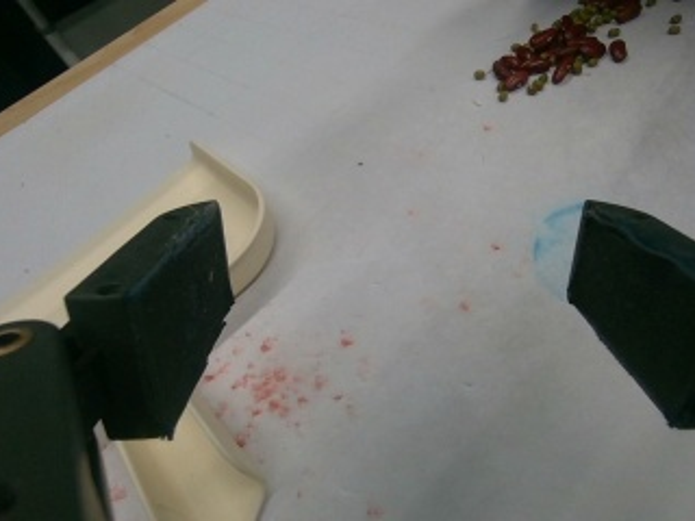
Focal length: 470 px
### For this image, is the camera closer to the surface at (326, 181) or not, when compared with the surface at (31, 202)? Reply YES or NO.
YES

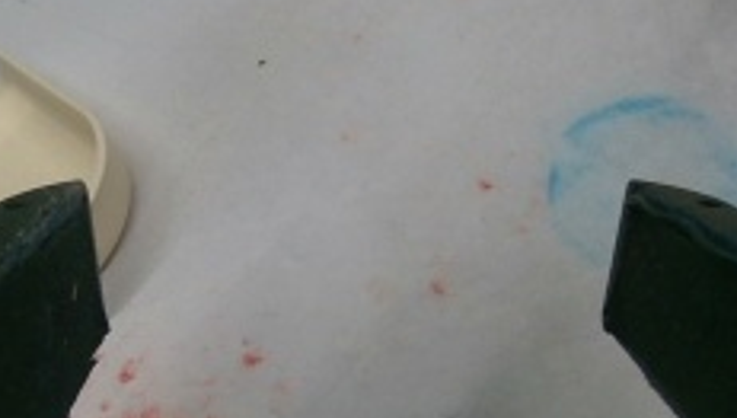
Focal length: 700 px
### For this image, is the camera closer to the surface at (400, 106) or not, when compared with the surface at (84, 240)? Reply YES or NO.
NO

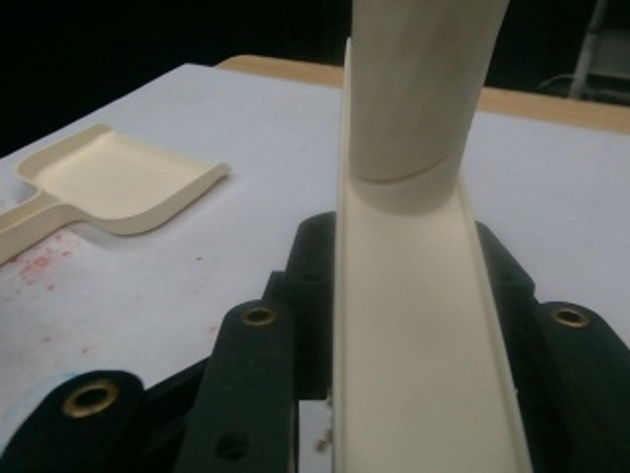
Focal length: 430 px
### For this image, is the camera closer to the surface at (607, 32) or not, when compared with the surface at (150, 85)? Reply YES or NO.
NO

